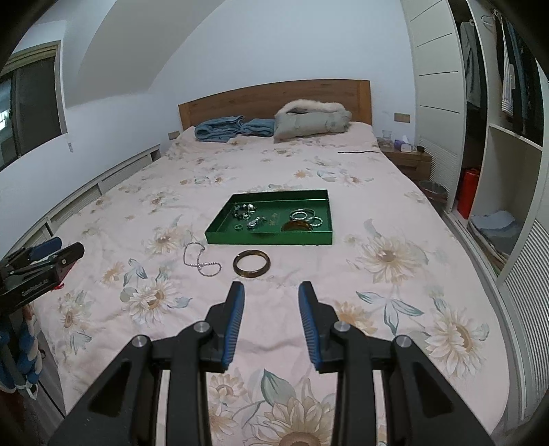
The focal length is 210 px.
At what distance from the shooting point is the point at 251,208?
0.61m

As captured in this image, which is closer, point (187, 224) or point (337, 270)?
point (337, 270)

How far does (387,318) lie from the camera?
0.27 m

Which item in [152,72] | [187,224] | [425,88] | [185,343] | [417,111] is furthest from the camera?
[152,72]

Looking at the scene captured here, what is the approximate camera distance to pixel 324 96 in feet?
4.89

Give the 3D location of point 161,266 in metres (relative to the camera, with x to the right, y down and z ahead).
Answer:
(-0.261, 0.085, 0.448)

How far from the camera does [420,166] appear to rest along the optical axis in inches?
51.59

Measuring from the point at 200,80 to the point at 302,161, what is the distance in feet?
5.17

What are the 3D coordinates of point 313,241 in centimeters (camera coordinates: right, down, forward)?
(8.9, 2.3, 44.7)

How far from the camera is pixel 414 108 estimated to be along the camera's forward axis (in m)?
1.36

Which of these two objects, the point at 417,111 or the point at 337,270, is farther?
the point at 417,111

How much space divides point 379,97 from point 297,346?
1.97 meters

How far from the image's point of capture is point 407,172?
54.01 inches

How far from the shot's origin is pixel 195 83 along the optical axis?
5.377 ft

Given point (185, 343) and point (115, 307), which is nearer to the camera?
point (185, 343)

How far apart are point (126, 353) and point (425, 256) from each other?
478mm

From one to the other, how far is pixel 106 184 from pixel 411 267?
2.23 metres

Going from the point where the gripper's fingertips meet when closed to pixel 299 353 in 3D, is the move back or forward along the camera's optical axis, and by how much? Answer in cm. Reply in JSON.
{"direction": "forward", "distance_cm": 12.8}

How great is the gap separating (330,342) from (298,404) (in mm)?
212

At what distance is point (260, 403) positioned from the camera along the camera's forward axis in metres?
0.20

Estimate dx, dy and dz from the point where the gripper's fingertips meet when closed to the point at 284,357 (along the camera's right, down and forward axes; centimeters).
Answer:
(1.6, 14.1, 12.7)

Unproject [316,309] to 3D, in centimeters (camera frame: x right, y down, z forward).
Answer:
(2.1, 3.7, 9.3)

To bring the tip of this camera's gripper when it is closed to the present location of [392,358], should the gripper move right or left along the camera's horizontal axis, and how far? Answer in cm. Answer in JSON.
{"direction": "right", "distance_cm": 4.5}

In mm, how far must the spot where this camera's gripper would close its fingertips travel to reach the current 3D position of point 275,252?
318

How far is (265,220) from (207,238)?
6.27 inches

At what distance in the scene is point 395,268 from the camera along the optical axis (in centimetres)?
34.8

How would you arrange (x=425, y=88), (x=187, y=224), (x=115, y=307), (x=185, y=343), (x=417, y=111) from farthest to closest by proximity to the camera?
(x=417, y=111), (x=425, y=88), (x=187, y=224), (x=115, y=307), (x=185, y=343)
